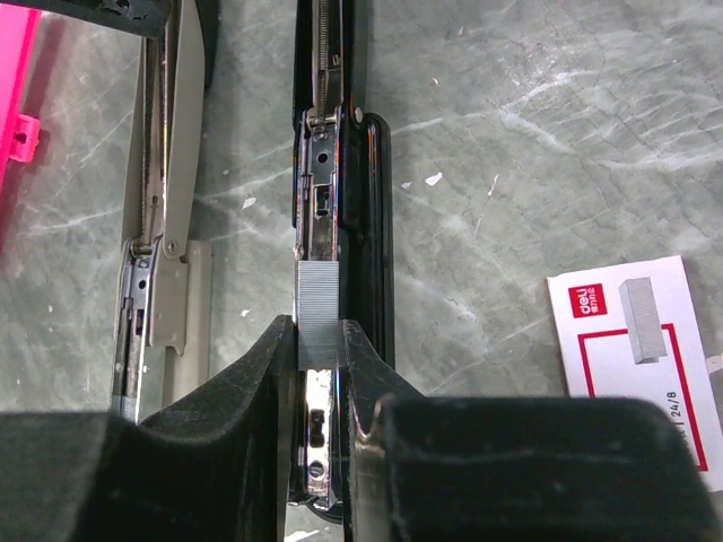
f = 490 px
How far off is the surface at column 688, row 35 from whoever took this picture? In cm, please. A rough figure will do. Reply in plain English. It's about 17 cm away.
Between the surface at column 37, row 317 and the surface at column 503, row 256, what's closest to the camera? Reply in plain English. The surface at column 503, row 256 is closer to the camera.
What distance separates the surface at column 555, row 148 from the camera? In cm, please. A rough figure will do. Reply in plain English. Somewhere near 18 cm.
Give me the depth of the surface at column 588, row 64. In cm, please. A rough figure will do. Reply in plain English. Maybe 18 cm.
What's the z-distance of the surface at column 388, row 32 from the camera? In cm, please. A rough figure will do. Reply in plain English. About 20 cm.
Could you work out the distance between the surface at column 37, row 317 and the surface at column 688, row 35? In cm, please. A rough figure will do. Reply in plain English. ~31 cm
